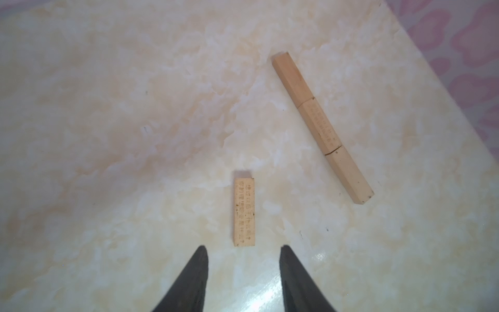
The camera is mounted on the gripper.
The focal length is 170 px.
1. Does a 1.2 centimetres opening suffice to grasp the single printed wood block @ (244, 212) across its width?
nope
